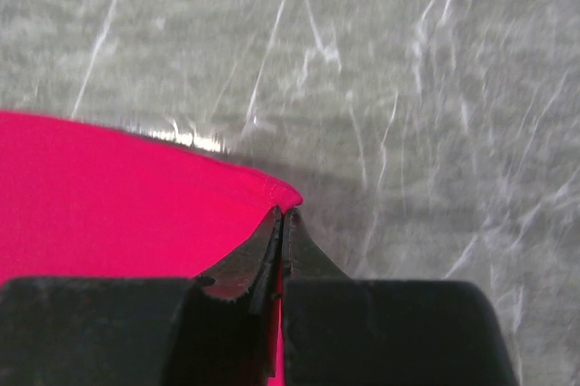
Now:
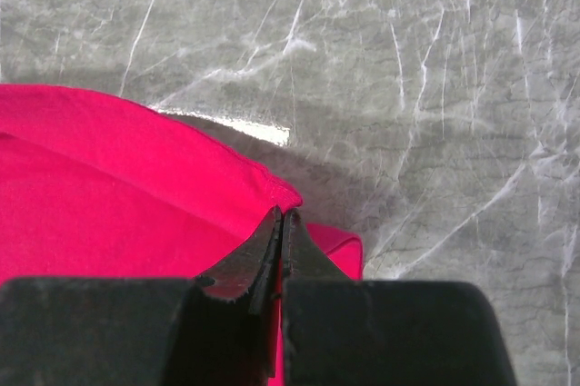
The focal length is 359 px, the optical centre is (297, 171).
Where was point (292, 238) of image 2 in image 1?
on the gripper
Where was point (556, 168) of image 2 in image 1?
[503, 237]
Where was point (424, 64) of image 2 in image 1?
[382, 145]
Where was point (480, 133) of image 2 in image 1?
[437, 209]
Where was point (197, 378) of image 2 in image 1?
on the gripper
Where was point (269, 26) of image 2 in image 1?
[225, 107]
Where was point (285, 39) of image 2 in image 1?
[243, 120]
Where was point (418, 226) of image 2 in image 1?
hidden
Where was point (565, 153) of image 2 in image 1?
[509, 223]
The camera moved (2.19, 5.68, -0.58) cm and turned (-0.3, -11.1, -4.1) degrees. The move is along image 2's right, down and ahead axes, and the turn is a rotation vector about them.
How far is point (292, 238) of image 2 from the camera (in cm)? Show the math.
Match in image 1: it moves with the camera, so can't triangulate
Depth by eye ≈ 10.7 cm
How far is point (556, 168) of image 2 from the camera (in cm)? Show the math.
Match in image 1: (503, 237)
Lens distortion: small
With the camera's turn undone = (503, 237) rotated by (0.3, 11.1, 4.1) degrees = (602, 264)
Parallax in y = 264 - 168 = 96 px
Pixels from centre = 264 - 171 = 93 px
Depth = (focal length * move down - pixels from centre * move ahead) / parallax = (359 * 5.68 - 93 * (-0.58)) / 96 = (2039.12 - (-53.94)) / 96 = 2093.06 / 96 = 21.8 cm
